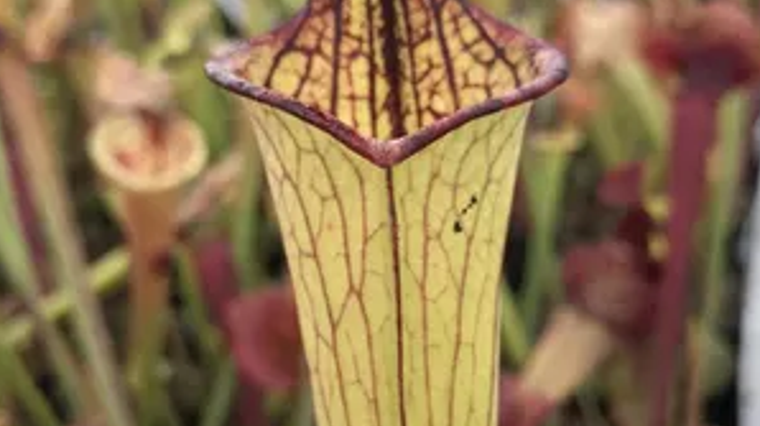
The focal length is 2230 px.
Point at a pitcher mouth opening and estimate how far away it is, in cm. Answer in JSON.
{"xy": [416, 139], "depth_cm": 43.5}
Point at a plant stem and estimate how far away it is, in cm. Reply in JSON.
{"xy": [82, 297], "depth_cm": 71.0}
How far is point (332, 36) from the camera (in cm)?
46.1
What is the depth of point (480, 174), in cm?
44.6
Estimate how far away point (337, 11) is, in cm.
45.8
